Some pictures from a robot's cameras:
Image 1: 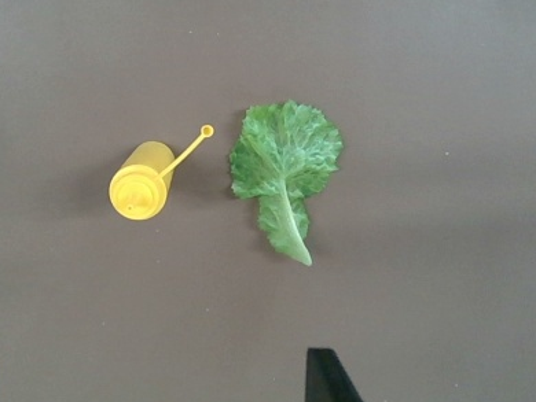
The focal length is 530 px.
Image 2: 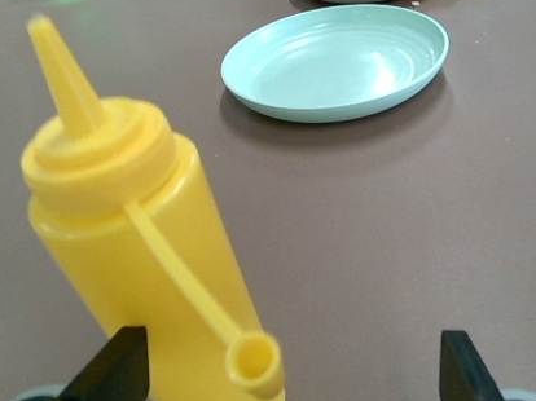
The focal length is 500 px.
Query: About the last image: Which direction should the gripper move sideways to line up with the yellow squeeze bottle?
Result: left
